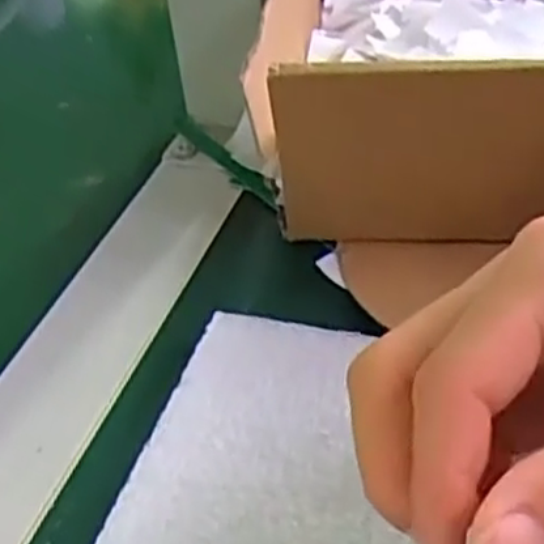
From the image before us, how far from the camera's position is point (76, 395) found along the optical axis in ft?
0.966

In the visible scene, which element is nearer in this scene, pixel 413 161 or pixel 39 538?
pixel 39 538

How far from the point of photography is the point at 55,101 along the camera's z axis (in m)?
0.651

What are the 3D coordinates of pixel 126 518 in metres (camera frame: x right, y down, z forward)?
(-0.037, 0.063, 0.245)

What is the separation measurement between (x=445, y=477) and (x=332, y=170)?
0.503 ft

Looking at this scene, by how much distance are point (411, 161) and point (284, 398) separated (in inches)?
3.53

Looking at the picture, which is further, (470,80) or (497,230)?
(497,230)

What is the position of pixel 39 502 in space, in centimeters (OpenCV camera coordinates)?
(-6.4, 6.4, 26.6)

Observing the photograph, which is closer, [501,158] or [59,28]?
[501,158]

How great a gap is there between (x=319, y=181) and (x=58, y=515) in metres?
0.134

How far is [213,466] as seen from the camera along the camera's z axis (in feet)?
0.832

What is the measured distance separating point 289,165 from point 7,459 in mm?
127

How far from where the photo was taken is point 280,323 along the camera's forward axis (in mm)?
290

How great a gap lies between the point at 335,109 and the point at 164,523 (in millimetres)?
134

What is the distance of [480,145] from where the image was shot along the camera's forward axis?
29.5 cm

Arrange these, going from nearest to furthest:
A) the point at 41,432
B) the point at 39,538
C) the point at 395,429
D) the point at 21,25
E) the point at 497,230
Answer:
the point at 395,429 < the point at 39,538 < the point at 41,432 < the point at 497,230 < the point at 21,25

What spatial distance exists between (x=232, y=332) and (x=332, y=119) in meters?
0.074

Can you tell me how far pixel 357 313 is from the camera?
29.9 cm

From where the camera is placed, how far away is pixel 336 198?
31.9 centimetres

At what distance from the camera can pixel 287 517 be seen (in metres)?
0.240

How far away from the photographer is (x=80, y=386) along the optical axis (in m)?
0.297

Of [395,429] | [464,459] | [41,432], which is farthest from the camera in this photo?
[41,432]

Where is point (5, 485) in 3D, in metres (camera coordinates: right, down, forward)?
(-0.074, 0.060, 0.270)
